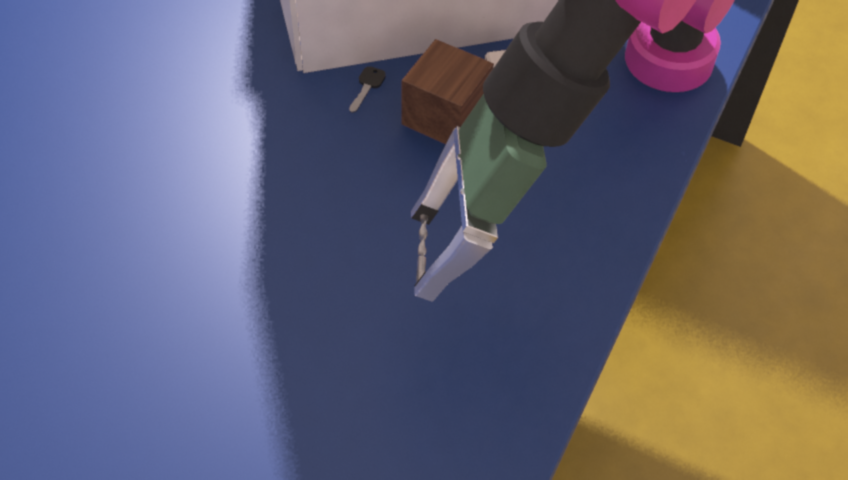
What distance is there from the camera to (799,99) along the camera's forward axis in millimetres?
1871

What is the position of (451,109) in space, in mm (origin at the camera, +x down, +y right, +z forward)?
(-104, 22, 865)

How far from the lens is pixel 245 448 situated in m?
0.745

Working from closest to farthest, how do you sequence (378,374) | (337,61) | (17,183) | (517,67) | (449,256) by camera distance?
(517,67)
(449,256)
(378,374)
(17,183)
(337,61)

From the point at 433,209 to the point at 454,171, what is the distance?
0.107ft

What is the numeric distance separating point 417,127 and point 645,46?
20.7 centimetres

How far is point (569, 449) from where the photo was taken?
4.891 ft

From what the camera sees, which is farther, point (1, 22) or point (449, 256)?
point (1, 22)

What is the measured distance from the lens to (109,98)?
0.927 m

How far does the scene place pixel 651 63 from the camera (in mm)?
920

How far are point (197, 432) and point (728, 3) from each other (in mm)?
539

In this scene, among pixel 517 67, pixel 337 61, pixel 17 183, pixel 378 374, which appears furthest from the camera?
pixel 337 61

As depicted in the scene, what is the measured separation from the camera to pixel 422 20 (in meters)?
0.931

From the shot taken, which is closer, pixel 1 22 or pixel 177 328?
pixel 177 328

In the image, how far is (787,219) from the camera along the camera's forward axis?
172.3 cm

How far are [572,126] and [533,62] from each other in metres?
0.048

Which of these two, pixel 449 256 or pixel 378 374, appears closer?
pixel 449 256

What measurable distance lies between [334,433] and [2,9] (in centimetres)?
52.5

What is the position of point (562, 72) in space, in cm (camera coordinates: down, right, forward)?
(-9.4, 7.8, 61.0)

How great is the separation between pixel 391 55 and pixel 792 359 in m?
0.903

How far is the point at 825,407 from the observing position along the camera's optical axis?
1534 mm

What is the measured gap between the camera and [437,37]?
95.2cm

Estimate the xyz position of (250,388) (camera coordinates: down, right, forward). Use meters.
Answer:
(0.105, -0.123, 0.771)
